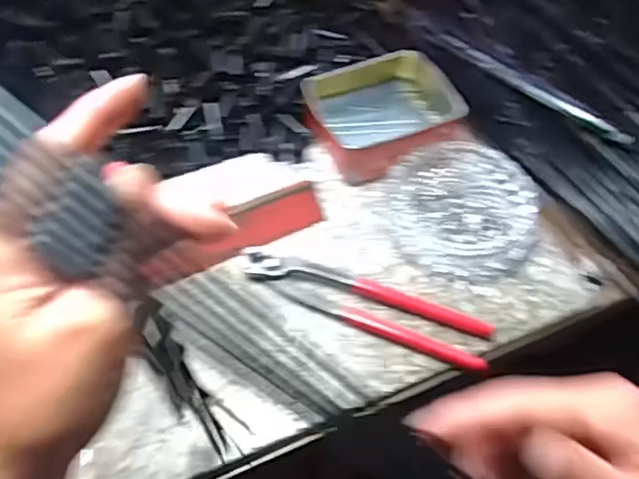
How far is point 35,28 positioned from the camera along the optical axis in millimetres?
526

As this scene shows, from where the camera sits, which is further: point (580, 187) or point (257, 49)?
point (257, 49)

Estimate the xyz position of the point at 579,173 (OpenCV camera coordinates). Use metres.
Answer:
(0.232, -0.059, 0.505)

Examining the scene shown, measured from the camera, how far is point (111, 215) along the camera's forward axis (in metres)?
0.19

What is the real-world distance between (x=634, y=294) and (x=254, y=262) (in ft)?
1.01

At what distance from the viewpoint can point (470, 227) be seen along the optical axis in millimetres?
476

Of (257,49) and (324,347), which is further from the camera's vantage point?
(257,49)

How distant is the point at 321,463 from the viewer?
2.503 ft

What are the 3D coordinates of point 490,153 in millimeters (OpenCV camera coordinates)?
(152, -77, 505)

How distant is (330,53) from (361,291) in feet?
0.84

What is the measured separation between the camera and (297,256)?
470 millimetres

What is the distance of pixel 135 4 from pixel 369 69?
235 millimetres

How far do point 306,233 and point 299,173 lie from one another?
0.07 m

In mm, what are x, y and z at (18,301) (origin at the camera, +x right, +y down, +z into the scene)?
(-93, 19, 174)

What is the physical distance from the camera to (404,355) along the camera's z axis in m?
0.42

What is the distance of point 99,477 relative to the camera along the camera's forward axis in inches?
14.72

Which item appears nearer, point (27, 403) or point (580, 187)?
point (27, 403)

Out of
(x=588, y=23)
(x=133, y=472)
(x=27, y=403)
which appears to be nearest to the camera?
(x=27, y=403)

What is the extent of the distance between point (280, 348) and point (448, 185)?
207 mm

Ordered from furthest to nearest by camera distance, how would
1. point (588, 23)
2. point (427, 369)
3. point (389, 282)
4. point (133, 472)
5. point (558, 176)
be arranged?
point (588, 23) > point (558, 176) > point (389, 282) > point (427, 369) > point (133, 472)

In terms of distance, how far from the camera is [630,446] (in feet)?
0.67

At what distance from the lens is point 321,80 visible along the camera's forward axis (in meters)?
0.52

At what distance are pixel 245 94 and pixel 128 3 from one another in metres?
0.15
